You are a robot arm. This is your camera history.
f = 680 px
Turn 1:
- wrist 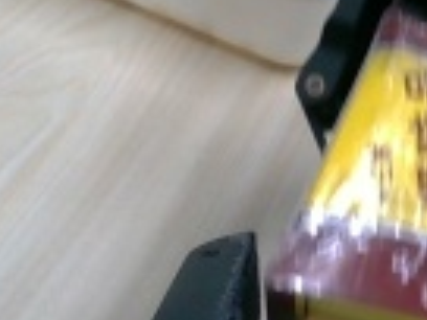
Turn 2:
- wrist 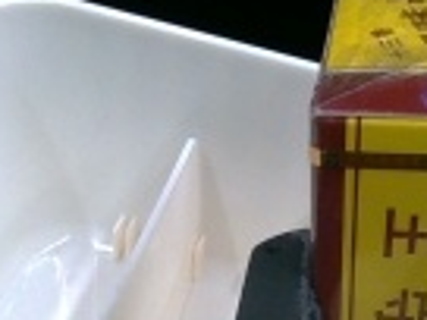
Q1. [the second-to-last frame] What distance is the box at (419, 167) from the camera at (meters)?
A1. About 0.094 m from the camera.

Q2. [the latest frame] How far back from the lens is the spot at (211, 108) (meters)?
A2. The spot at (211, 108) sits about 0.211 m away.

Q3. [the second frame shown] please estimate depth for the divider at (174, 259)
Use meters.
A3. I'd say 0.209 m.

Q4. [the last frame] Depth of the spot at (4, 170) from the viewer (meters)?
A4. 0.224 m from the camera.

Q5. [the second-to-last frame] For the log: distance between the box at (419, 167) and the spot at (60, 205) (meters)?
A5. About 0.209 m.

